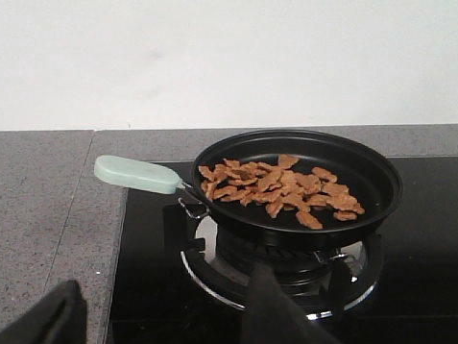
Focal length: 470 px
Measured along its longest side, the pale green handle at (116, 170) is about 7 centimetres.
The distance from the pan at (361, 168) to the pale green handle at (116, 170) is 22 centimetres.
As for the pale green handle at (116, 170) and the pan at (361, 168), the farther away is the pan.
